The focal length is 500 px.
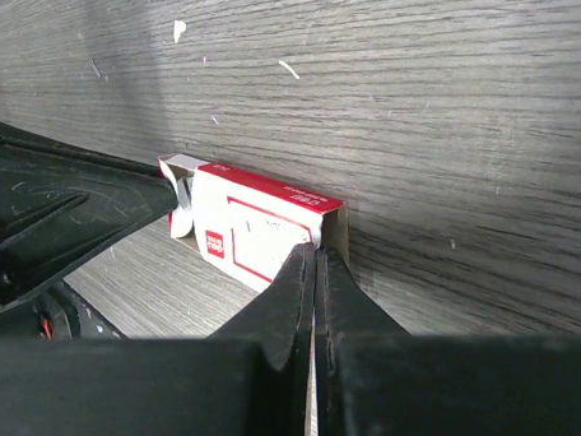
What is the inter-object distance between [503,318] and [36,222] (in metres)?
0.17

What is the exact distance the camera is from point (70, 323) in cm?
44.1

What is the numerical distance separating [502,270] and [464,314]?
1.8cm

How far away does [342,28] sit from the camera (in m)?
0.13

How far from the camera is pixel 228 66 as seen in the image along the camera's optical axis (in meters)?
0.17

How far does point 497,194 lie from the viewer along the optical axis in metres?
0.11

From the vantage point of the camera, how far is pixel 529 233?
104mm

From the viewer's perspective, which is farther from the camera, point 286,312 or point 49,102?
point 49,102

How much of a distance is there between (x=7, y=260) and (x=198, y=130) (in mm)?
90

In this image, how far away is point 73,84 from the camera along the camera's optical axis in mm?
297

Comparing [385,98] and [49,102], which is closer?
[385,98]

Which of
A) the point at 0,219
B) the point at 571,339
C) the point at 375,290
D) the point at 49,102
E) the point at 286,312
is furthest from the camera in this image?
the point at 49,102

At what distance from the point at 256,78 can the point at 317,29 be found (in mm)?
33

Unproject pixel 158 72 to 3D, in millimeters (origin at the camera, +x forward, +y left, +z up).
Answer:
(212, 55, 62)

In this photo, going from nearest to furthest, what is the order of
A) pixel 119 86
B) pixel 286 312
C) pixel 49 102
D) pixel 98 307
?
pixel 286 312, pixel 119 86, pixel 49 102, pixel 98 307

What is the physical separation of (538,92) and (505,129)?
0.033ft

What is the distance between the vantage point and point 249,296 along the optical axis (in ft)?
0.67

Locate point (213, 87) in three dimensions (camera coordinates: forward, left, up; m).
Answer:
(0.182, 0.028, 0.048)

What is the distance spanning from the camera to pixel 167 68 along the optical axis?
20.5 cm

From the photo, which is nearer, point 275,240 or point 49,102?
point 275,240

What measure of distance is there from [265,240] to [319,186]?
0.03 metres

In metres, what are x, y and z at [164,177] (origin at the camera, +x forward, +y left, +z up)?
(0.210, 0.052, 0.017)

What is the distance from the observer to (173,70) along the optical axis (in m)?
0.20
